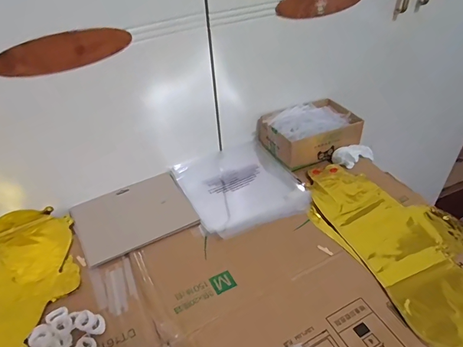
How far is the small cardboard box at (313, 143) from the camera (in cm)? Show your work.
Endpoints: (262, 145), (363, 120)
Physical size ≈ 22.1 cm
Apparent size = √((363 − 262)² + (145 − 120)²) = 104 px
Focal length ≈ 350 px
Distance from the camera = focal length × physical size ÷ apparent size = 350 × 22.1 ÷ 104 = 74.4 cm
